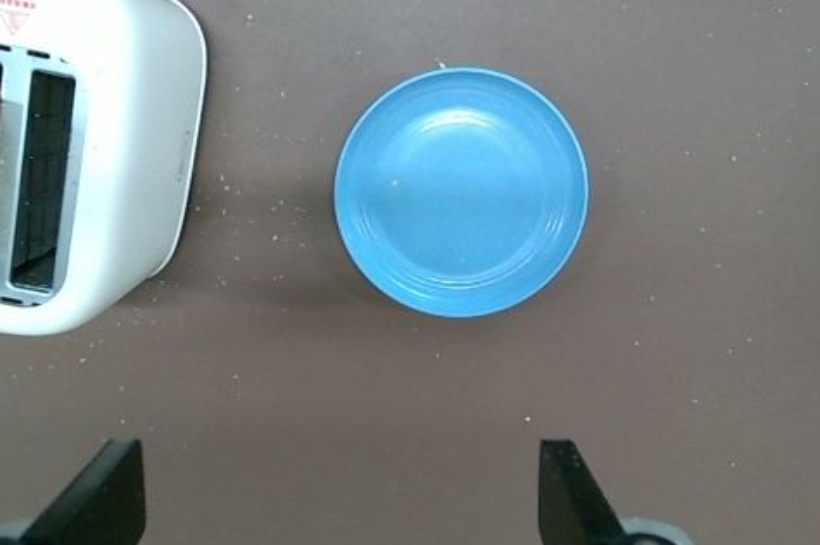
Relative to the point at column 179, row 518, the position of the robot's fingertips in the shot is higher.
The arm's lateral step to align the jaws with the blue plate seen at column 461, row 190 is 7 centimetres to the right.
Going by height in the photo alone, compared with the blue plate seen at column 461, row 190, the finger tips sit lower.
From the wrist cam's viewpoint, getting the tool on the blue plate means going up.
